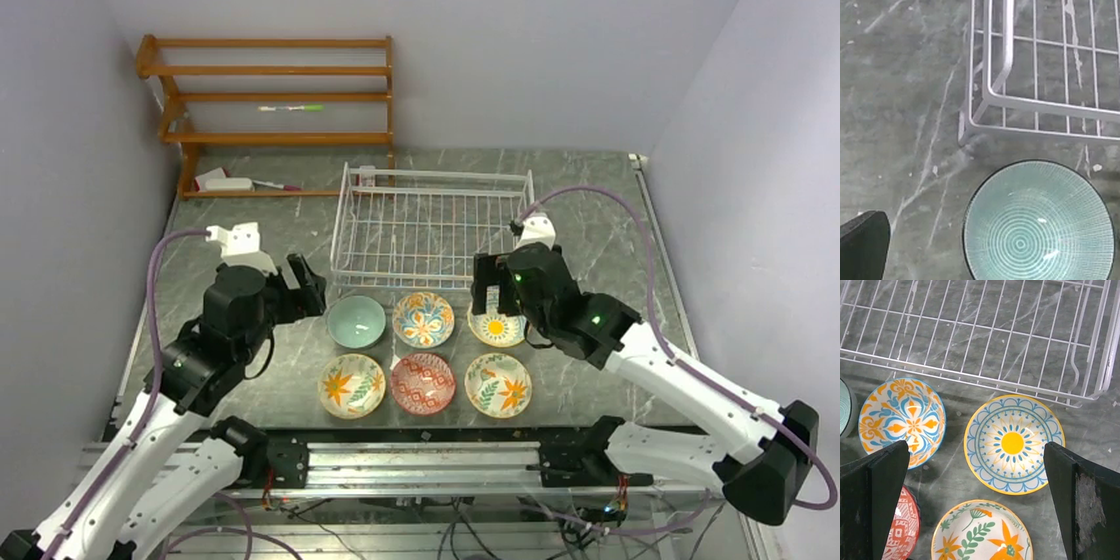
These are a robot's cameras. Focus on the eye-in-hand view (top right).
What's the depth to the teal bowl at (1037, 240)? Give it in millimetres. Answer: ~371 mm
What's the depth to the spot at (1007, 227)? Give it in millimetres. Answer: ~367 mm
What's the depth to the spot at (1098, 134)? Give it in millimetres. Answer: ~422 mm
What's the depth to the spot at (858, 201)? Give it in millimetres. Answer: ~363 mm
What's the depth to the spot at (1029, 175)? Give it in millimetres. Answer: ~352 mm
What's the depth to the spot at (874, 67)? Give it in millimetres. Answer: ~401 mm
